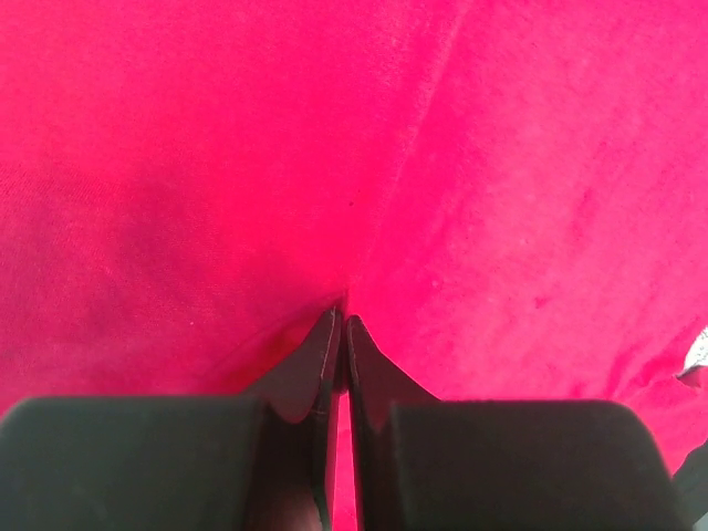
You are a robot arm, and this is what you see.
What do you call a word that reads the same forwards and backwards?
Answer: A palindrome
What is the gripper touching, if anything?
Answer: Bright pinkish-red cloth
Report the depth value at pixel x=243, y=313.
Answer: About 160 mm from the camera.
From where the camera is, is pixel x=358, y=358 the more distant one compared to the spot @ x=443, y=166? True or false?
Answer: false
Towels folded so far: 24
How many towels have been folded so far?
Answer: So far, 24 towels have been folded.
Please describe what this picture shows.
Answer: A dark two-fingered gripper has its tips together against a bright pinkish-red cloth that fills most of the view.
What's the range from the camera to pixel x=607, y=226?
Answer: Close to 188 mm.
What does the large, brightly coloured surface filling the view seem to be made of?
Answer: It seems to be made of soft woven or knitted fabric.
